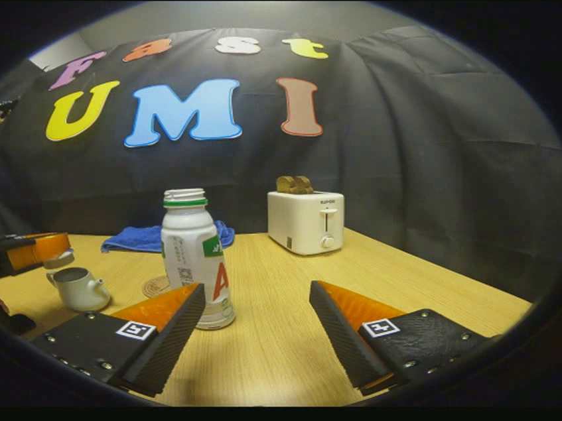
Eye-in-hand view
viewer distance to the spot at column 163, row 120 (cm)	52.1
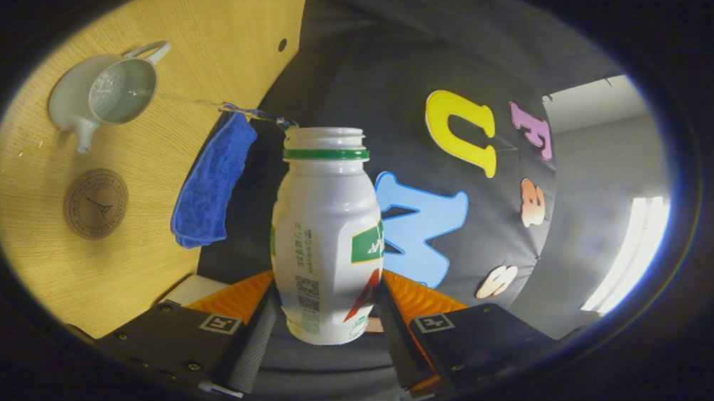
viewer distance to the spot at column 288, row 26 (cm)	40.2
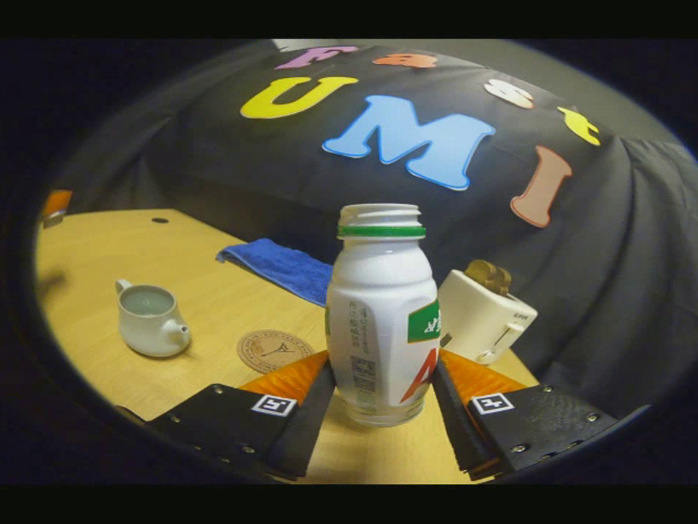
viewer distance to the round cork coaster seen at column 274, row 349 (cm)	22.9
